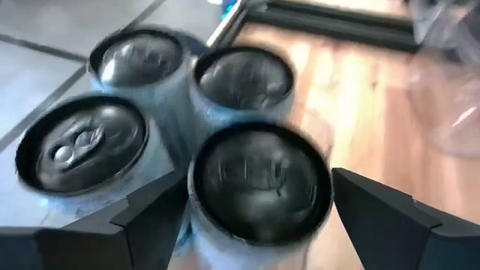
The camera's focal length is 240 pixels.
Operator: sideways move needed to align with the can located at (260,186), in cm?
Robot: left: 0.3
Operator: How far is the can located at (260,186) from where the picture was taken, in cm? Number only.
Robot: 9.1
